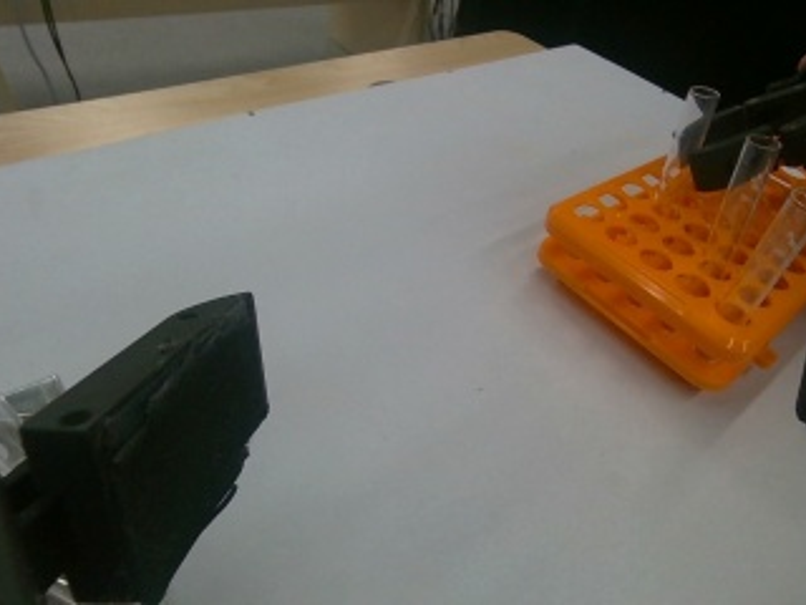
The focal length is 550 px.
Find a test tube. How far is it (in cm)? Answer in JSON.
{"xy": [756, 160], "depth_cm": 23.9}
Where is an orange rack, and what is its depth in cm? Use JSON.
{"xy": [623, 248], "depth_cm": 28.0}
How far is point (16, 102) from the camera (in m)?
1.284
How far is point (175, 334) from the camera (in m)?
0.073
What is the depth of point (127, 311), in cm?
26.0
